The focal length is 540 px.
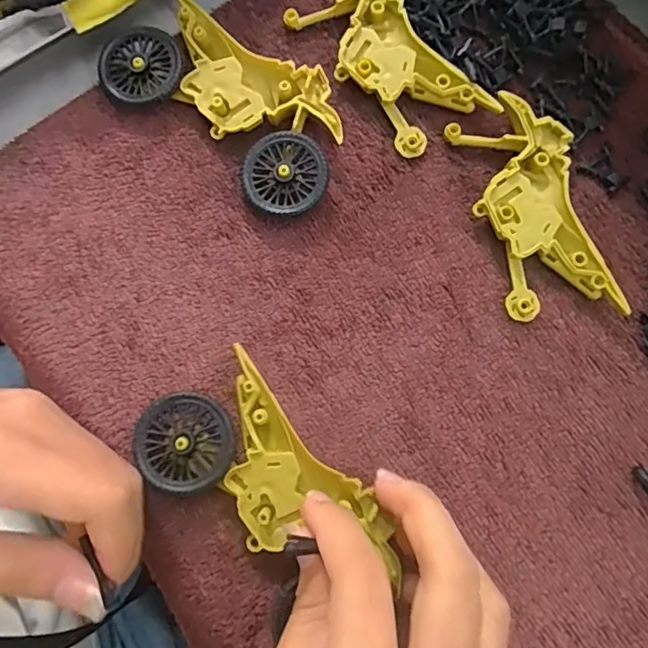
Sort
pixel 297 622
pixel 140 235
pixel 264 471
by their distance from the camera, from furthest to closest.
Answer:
1. pixel 140 235
2. pixel 264 471
3. pixel 297 622

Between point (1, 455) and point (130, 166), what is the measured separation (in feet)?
0.44

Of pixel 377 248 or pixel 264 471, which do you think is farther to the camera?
pixel 377 248

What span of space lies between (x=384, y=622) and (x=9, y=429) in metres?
0.13

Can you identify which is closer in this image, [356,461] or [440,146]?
[356,461]

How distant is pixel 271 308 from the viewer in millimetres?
231

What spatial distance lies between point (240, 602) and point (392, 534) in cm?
6.4

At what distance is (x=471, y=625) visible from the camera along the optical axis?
15.5 centimetres

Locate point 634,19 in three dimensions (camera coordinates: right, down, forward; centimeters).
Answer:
(15.6, -15.4, 26.3)

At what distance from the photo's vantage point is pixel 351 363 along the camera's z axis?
229 mm

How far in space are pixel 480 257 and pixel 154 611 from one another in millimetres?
277

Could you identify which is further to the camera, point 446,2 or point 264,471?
point 446,2

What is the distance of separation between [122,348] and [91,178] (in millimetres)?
79

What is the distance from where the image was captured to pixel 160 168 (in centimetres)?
23.9

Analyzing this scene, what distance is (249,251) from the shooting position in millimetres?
235

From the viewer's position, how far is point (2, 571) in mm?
175

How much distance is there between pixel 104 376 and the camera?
0.731 feet

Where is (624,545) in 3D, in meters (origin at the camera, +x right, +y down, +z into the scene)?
(0.121, 0.089, 0.220)

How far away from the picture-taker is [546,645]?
0.21 meters

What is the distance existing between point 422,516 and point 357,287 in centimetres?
9.8

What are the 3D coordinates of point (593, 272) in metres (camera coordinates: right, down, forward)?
(0.115, -0.022, 0.229)

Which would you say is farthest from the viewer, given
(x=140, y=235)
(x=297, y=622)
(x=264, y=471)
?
(x=140, y=235)

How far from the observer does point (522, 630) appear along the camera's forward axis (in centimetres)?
21.3
